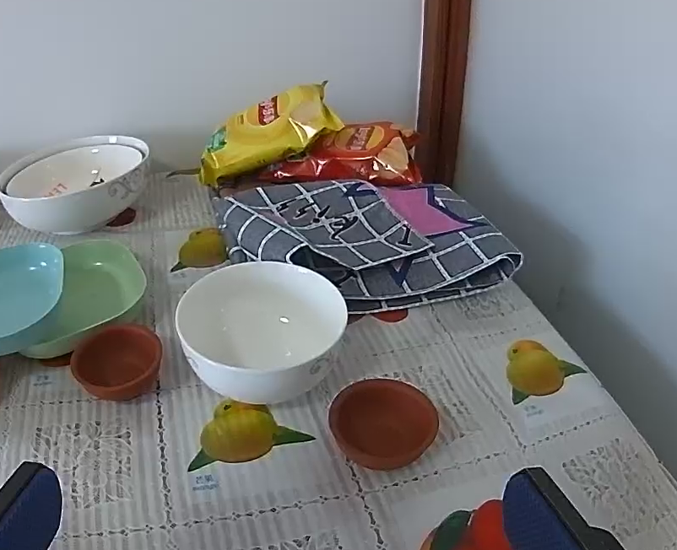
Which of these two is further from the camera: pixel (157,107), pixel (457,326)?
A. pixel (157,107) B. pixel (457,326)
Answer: A. pixel (157,107)
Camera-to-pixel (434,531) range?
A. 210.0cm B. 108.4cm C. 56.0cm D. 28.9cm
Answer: D. 28.9cm
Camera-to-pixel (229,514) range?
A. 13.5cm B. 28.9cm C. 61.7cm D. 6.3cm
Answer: B. 28.9cm
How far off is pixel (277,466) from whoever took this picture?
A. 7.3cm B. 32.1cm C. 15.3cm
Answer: B. 32.1cm
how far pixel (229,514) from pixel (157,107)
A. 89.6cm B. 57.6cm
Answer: B. 57.6cm
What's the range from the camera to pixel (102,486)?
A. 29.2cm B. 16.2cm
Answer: A. 29.2cm
